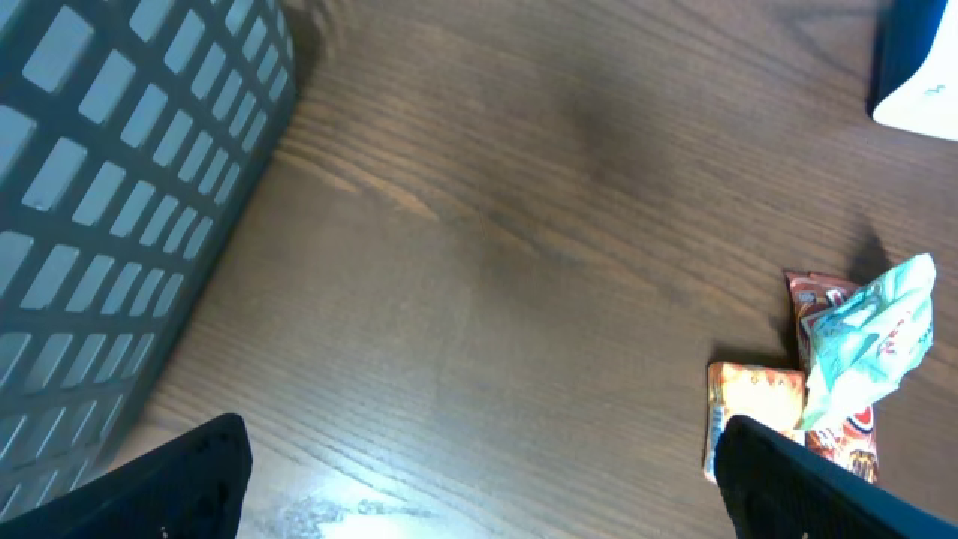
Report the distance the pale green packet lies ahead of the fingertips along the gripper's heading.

6.8 in

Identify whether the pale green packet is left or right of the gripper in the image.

Right

